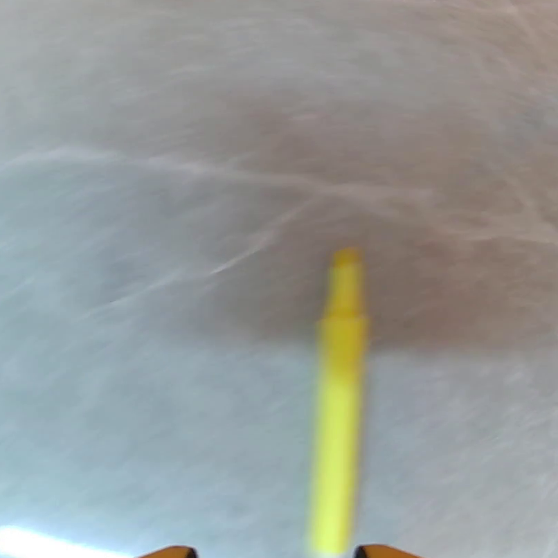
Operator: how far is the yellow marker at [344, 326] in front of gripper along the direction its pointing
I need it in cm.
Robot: 10.1
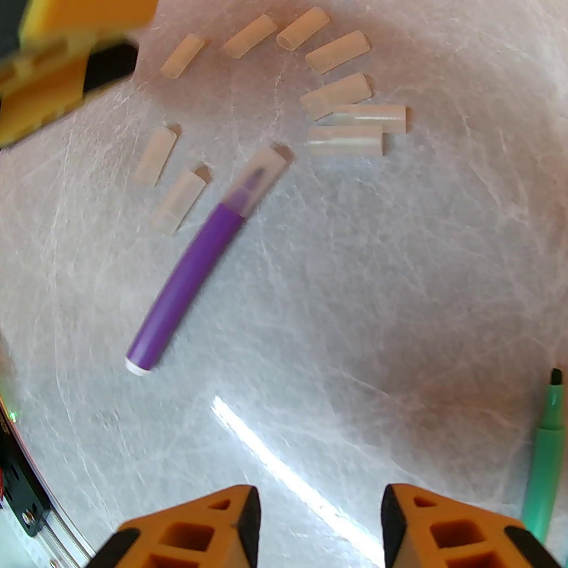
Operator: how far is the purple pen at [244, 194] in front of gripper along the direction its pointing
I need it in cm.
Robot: 13.7
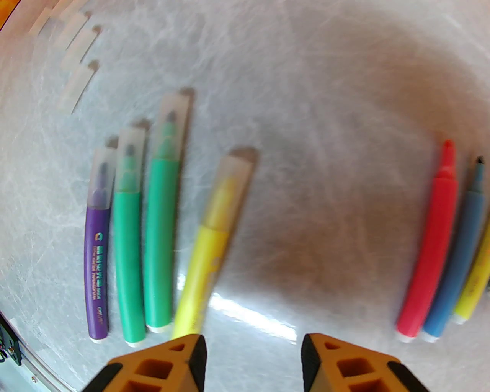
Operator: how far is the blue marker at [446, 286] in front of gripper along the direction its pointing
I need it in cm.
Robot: 2.0
